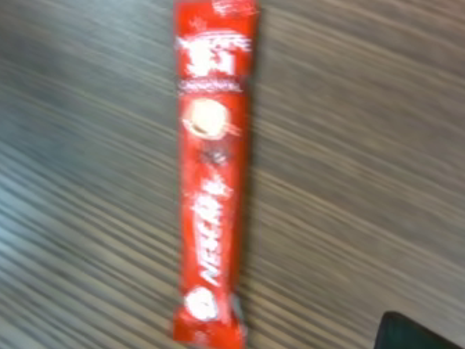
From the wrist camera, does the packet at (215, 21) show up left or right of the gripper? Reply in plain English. Hmm, right.
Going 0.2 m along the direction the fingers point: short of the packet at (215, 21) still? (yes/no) No
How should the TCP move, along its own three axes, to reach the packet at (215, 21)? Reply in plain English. It's 0.018 m to the right, 0.049 m up and 0.122 m forward in the gripper's frame.
